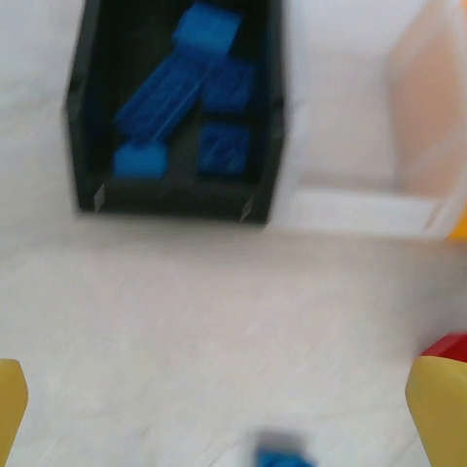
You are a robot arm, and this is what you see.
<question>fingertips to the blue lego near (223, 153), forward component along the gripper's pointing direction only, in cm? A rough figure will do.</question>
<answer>19 cm forward.</answer>
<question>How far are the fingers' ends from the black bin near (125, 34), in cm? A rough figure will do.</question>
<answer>My estimate: 27 cm.</answer>
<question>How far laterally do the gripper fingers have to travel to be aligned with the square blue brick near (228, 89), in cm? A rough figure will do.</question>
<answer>Looks like 1 cm right.</answer>
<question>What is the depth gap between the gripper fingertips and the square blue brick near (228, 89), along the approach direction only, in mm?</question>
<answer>223 mm.</answer>
